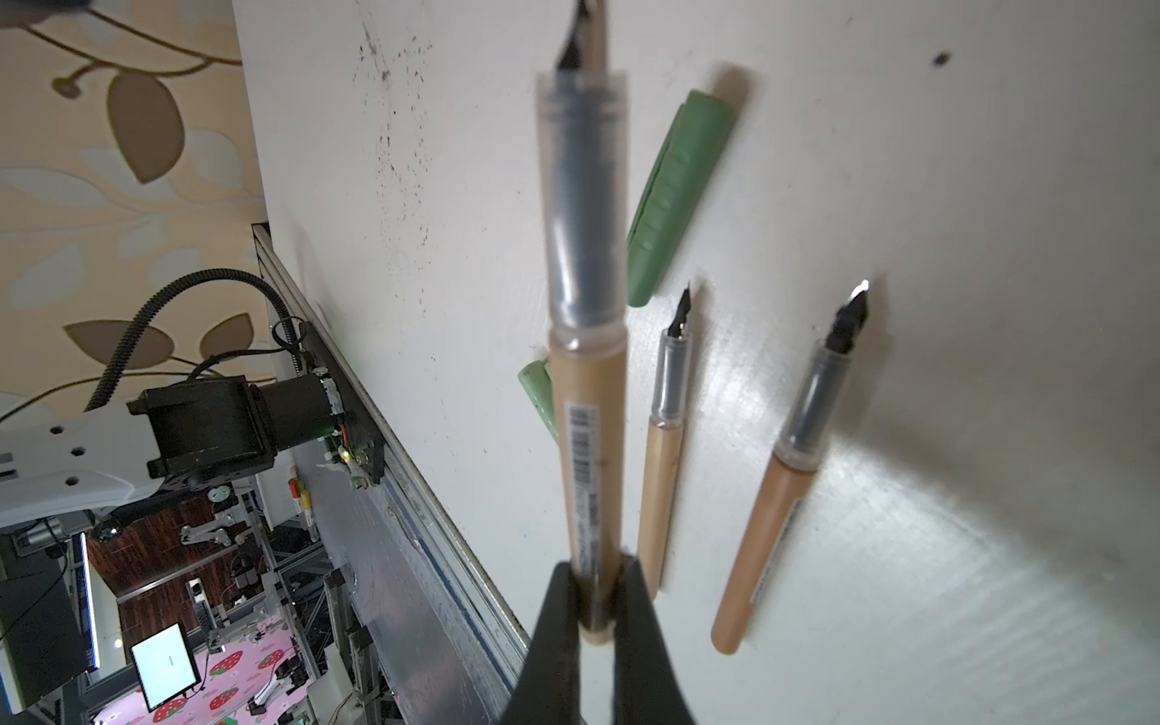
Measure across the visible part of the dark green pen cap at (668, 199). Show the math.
Real size ≈ 1.5 cm
Opposite edges: (645, 188), (693, 211)
Apparent size = √((693 − 645)² + (211 − 188)²) = 53 px
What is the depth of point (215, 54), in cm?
45.9
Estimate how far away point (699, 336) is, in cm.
12.8
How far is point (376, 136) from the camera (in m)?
0.250
